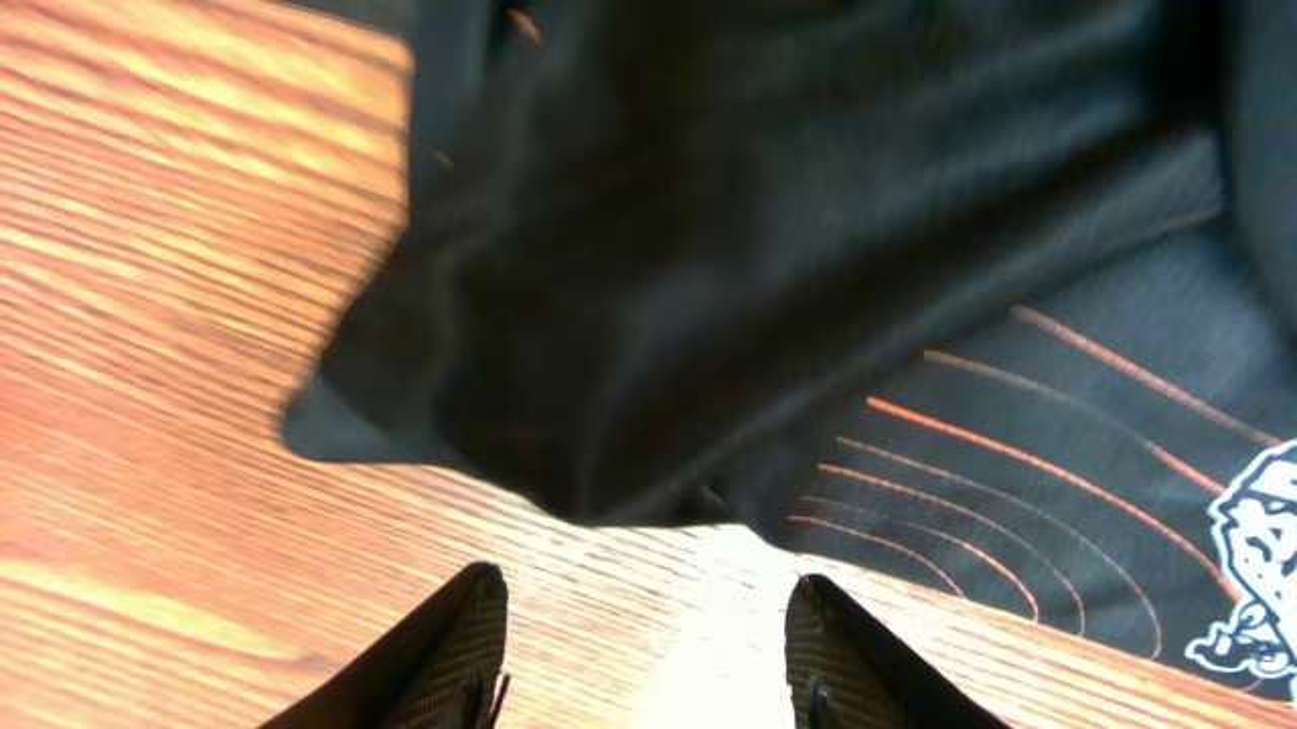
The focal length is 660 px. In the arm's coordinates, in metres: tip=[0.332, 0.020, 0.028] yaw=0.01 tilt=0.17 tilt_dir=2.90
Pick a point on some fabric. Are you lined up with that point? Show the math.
Fabric: pixel (835, 276)
Going straight down, the gripper lands at: (676, 471)
Offset right in the picture: about 0.024 m
Offset up in the picture: about 0.040 m
Picture right, in the arm's axes = (cos(yaw), sin(yaw)) = (cos(0.01), sin(0.01)) = (1.000, 0.010)
Picture up, in the arm's axes = (-sin(yaw), cos(yaw)) = (-0.010, 1.000)
Move = offset right * picture right + offset up * picture up = 0.024 * (1.000, 0.010) + 0.040 * (-0.010, 1.000) = (0.024, 0.040) m
Goal = tip + move = (0.332, 0.020) + (0.024, 0.040) = (0.356, 0.060) m
Length of the move = sqrt(0.024^2 + 0.040^2) = 0.047 m
Lined up (within 0.02 m)? 0.047 >= 0.02, so no
